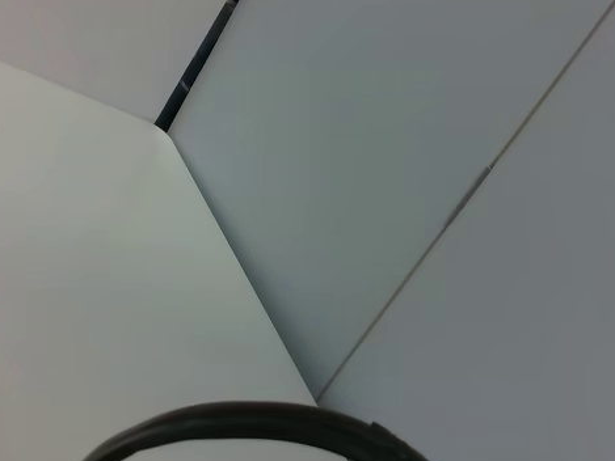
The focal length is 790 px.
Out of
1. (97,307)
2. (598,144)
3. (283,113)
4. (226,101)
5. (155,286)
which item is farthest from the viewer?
(226,101)

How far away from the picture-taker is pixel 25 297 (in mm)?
473

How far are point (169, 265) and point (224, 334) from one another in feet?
0.255

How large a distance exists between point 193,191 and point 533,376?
40.8cm

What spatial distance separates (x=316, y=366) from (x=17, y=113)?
13.31 inches

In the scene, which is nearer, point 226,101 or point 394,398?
point 394,398

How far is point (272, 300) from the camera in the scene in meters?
0.662

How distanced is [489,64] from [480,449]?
249 millimetres

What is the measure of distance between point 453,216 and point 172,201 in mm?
290

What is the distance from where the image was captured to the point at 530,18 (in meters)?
0.518

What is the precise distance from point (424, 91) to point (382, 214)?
0.094 m

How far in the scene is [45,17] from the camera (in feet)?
2.441

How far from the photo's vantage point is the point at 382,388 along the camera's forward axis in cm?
54.9

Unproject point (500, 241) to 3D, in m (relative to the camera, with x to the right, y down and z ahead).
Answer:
(0.120, 0.007, 0.500)

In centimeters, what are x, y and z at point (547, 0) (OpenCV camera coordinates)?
(15.2, -14.6, 51.0)

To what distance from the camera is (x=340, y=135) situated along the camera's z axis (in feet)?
2.100

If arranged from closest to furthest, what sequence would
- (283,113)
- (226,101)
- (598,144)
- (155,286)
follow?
(598,144)
(155,286)
(283,113)
(226,101)

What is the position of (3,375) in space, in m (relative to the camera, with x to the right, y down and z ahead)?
(-0.156, 0.075, 0.408)

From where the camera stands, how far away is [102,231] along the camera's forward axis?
59.7 cm

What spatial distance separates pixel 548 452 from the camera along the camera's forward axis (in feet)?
1.459

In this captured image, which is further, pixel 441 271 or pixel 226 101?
pixel 226 101

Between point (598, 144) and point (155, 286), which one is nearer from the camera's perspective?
point (598, 144)

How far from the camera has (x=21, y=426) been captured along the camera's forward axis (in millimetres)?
387
